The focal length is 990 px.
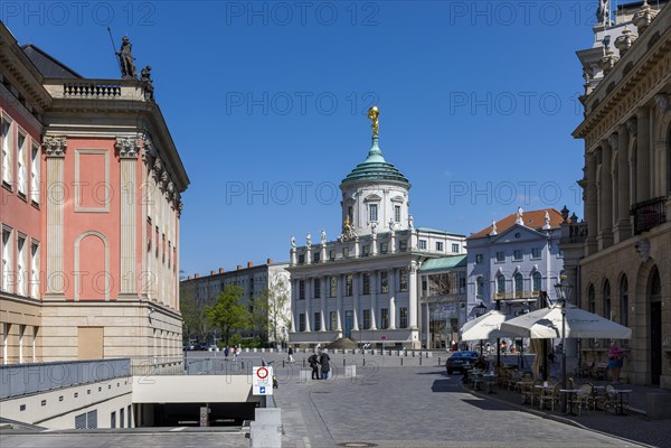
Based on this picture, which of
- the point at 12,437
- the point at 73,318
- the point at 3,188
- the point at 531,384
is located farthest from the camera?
the point at 73,318

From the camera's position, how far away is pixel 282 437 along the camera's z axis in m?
20.0

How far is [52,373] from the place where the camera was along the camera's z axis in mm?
25547

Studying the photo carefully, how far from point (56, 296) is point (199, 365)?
6346 mm

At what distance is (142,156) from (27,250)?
244 inches

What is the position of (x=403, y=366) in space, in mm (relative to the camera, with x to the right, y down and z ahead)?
(4762, 10036, 69875)

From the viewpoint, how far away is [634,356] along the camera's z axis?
36188 millimetres

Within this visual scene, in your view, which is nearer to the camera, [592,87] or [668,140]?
[668,140]

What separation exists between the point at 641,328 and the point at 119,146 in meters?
21.3

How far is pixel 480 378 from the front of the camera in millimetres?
34906

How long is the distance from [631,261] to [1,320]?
886 inches

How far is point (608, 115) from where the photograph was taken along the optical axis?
42531 mm

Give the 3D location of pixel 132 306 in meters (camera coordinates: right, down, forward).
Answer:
(-8.11, 3.29, 39.69)

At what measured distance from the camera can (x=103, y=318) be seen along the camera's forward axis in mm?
39562

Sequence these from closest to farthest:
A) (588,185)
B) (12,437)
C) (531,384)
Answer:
(12,437) → (531,384) → (588,185)

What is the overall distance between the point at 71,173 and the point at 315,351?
28.1 metres

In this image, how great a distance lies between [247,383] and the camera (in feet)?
129

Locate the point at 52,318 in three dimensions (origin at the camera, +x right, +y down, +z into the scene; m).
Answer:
(-11.15, 3.72, 39.06)

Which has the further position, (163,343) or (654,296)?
(163,343)

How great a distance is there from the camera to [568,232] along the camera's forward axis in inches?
2116

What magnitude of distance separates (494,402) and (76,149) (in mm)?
20158

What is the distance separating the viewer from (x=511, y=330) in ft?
99.2

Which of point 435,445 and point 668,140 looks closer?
point 435,445
